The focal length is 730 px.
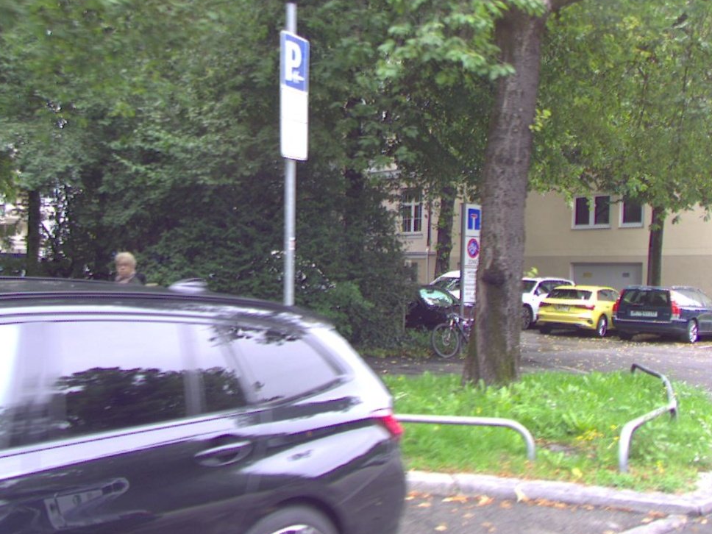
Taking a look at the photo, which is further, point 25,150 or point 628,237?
point 628,237

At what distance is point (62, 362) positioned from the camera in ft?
11.3

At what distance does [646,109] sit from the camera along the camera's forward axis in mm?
14965

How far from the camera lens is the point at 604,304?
2201 cm

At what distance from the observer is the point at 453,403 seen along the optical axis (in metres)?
6.94

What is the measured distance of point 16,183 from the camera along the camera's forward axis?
13760 millimetres

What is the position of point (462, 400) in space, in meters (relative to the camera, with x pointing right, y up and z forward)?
(0.99, -1.25, 7.36)

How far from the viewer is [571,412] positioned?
23.1ft

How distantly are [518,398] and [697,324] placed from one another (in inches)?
585

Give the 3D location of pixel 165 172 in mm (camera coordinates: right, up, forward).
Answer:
(-3372, 1616, 12596)

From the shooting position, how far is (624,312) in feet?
69.4

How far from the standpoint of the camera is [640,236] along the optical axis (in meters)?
31.9

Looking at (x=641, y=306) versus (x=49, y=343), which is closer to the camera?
(x=49, y=343)

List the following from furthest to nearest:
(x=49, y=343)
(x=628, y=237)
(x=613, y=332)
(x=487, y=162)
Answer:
(x=628, y=237), (x=613, y=332), (x=487, y=162), (x=49, y=343)

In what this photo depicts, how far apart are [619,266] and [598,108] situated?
63.4 ft

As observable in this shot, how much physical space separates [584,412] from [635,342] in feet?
43.0

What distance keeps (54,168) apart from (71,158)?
0.44 meters

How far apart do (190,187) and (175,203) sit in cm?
58

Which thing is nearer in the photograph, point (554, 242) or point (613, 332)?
point (613, 332)

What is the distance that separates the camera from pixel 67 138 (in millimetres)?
13291

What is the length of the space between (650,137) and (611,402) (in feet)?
26.0

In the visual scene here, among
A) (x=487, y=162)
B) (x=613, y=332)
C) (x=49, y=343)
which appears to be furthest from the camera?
(x=613, y=332)

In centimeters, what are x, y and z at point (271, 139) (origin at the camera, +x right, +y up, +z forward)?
(-144, 207, 1229)
